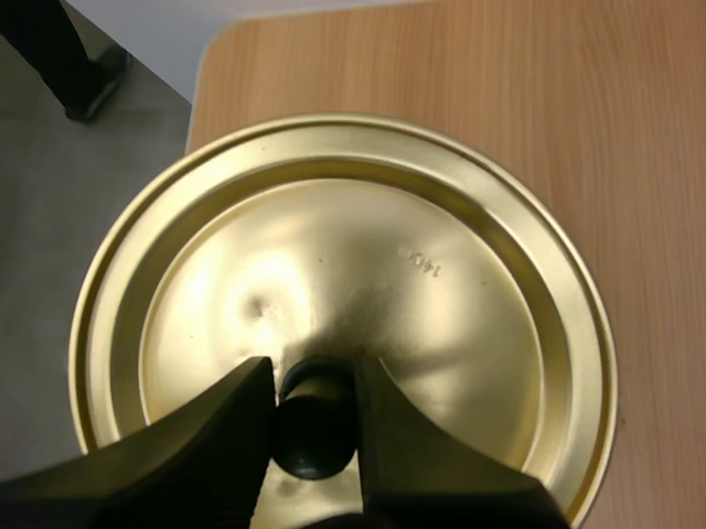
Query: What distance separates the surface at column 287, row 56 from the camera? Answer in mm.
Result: 385 mm
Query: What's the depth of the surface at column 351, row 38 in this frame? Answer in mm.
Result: 372 mm
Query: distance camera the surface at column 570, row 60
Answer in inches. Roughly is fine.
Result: 13 in
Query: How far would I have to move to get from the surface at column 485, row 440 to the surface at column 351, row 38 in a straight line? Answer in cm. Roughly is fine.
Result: 35 cm
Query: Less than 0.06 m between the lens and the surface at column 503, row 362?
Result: no
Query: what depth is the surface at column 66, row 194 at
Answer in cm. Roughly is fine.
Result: 139 cm
